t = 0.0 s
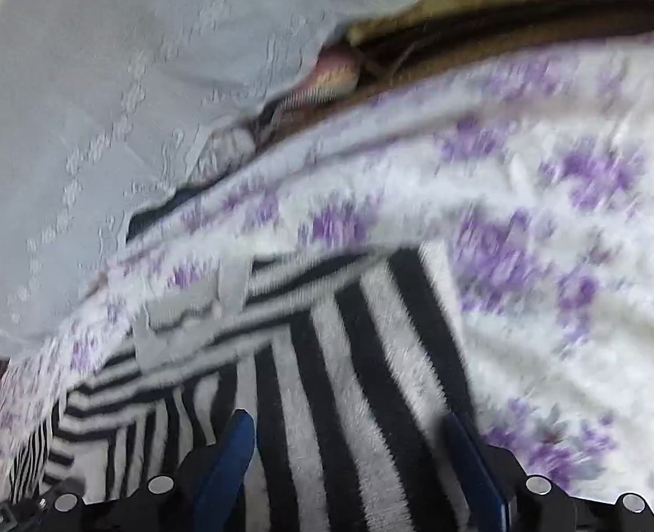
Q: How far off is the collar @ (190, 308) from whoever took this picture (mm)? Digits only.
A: 277
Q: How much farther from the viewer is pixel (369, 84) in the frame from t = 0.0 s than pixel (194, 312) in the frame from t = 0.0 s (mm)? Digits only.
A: 146
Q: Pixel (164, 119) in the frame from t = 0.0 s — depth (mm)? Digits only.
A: 436
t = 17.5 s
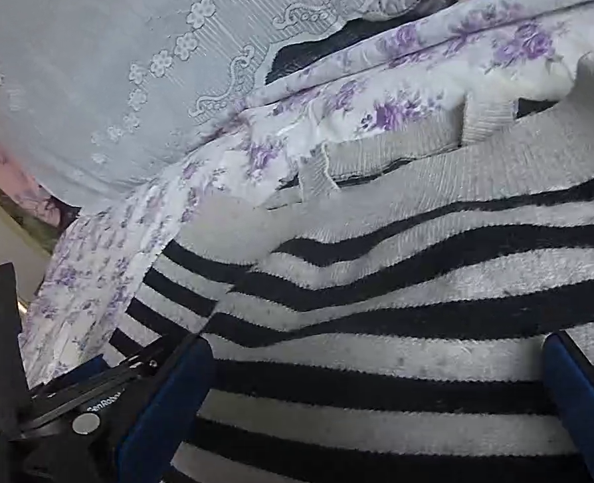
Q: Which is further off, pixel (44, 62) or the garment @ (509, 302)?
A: pixel (44, 62)
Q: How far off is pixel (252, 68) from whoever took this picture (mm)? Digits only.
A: 565
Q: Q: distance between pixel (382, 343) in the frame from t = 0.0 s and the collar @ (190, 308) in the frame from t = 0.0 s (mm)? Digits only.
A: 194
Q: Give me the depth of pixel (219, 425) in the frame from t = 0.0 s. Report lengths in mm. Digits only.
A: 167
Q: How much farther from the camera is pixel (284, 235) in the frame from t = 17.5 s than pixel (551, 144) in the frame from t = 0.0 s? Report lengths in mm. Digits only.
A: 103
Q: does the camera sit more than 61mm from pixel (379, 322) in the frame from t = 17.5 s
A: Yes.
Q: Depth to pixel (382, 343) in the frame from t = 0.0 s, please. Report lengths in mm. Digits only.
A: 140
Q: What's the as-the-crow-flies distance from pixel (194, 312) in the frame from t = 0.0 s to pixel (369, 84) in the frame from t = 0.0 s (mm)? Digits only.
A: 350
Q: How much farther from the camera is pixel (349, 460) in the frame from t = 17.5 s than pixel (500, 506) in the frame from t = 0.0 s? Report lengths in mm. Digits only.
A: 50
